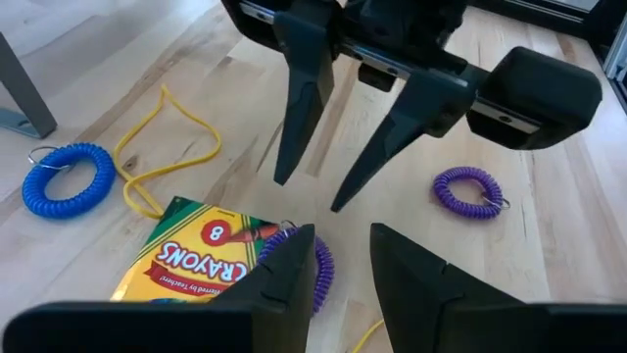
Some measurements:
Q1. To get rid of the purple coil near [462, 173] with a single half-width crop, which side should I cut away, right or left?
A1. right

Q2. If the purple coil were pushed sideways toward the image's nearest edge, would it go left or right?
A2. right

Q3. Using clock directions with 12 straight ahead, is the yellow-and-green crayon box near [199, 253] nearer 3 o'clock or 9 o'clock for someone in front of the camera facing it?
A3. 3 o'clock

Q4. If you counted objects on each side of the photo's vertical midline, which side's count, left or right, would leave out the yellow-and-green crayon box near [199, 253]?
A4. right

